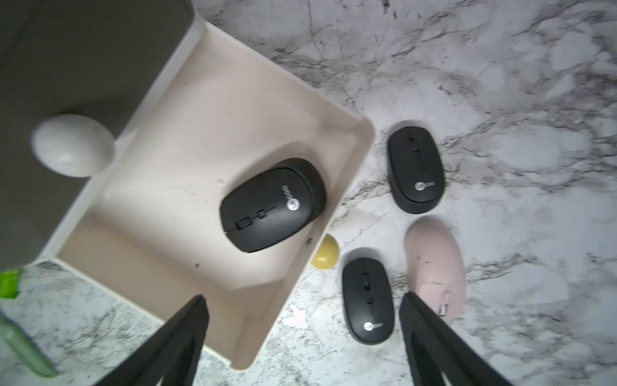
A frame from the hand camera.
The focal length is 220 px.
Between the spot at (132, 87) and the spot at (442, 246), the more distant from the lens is the spot at (442, 246).
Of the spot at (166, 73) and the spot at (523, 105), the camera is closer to the spot at (166, 73).
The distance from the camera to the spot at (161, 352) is 6.6 centimeters.
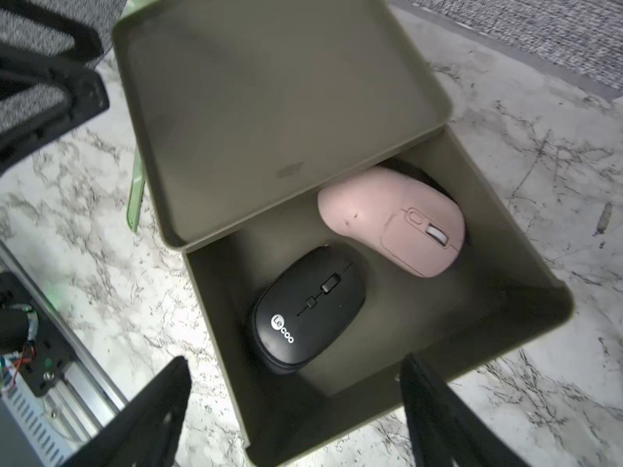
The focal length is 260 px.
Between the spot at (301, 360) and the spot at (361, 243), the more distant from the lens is the spot at (361, 243).
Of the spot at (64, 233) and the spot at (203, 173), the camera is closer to the spot at (203, 173).
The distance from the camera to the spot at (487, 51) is 42.0 centimeters.
